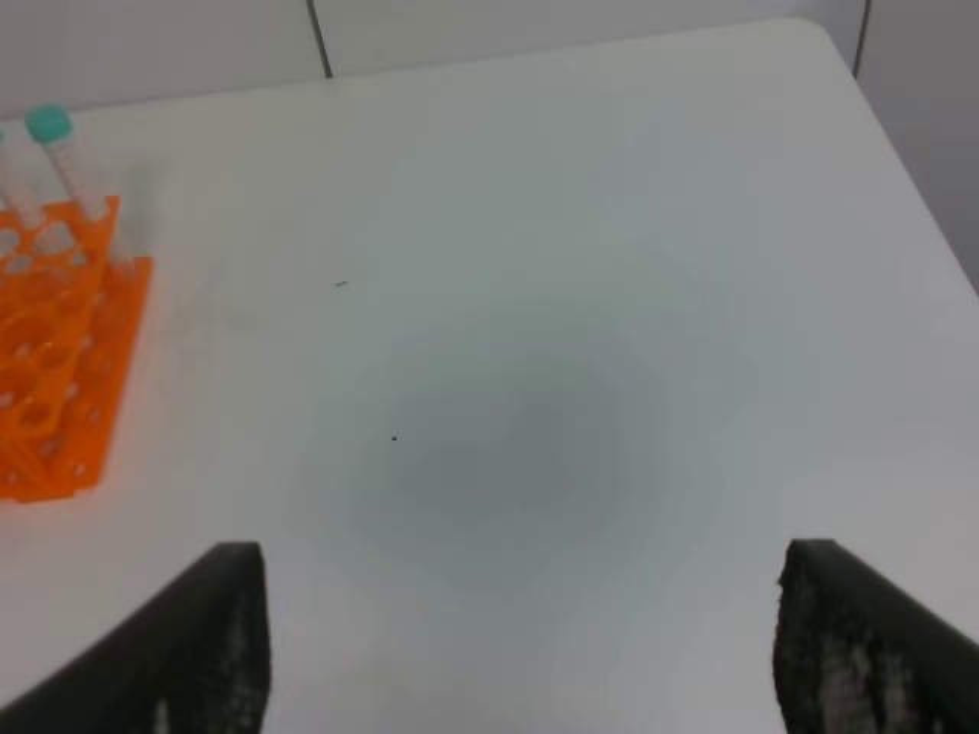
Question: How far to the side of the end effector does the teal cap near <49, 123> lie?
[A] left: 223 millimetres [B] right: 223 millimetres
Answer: [A] left: 223 millimetres

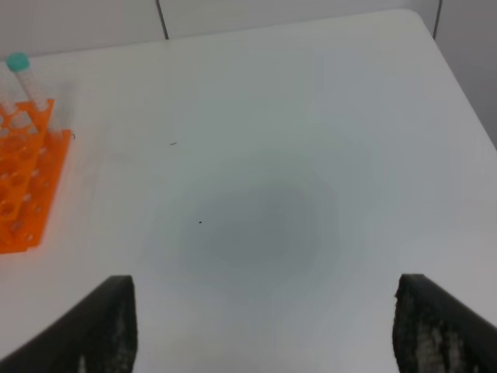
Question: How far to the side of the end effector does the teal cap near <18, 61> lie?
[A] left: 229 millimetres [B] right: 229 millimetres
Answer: [A] left: 229 millimetres

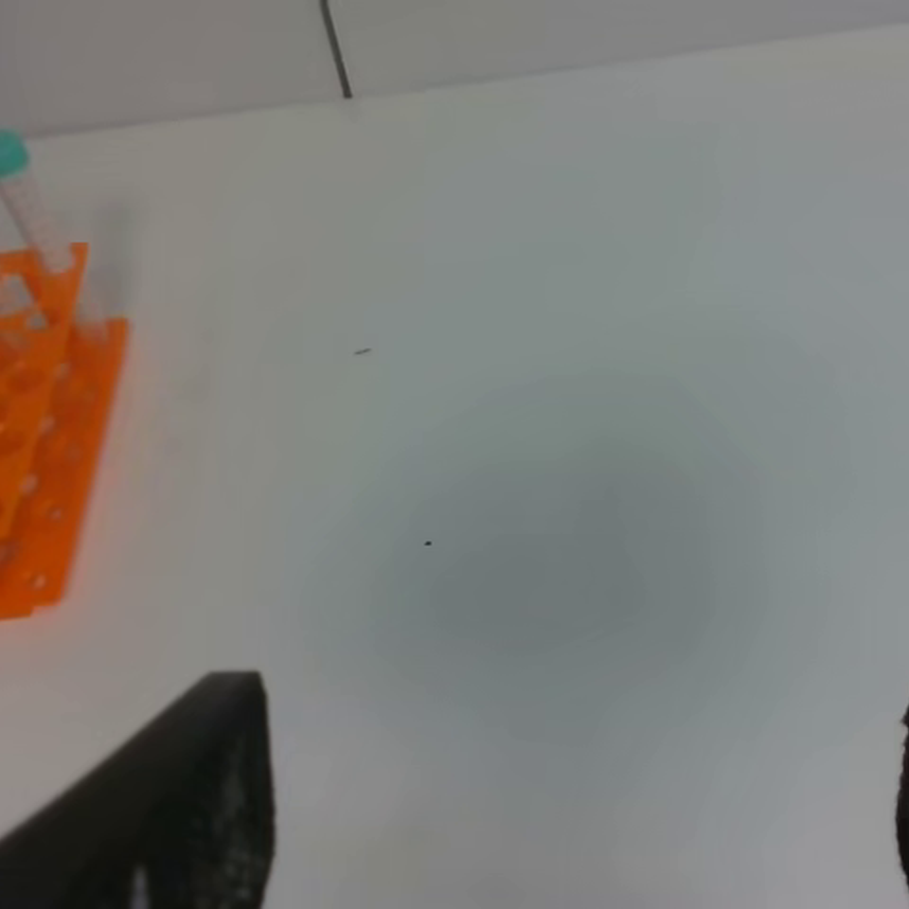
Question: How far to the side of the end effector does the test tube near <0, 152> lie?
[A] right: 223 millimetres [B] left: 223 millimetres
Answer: [B] left: 223 millimetres

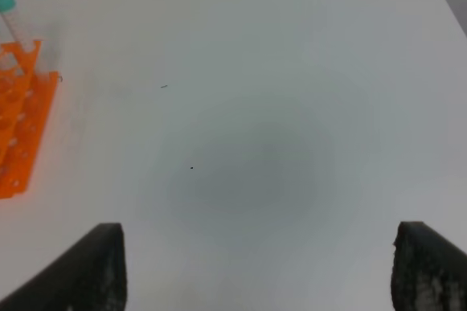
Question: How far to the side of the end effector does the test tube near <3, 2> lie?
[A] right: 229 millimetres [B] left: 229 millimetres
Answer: [B] left: 229 millimetres

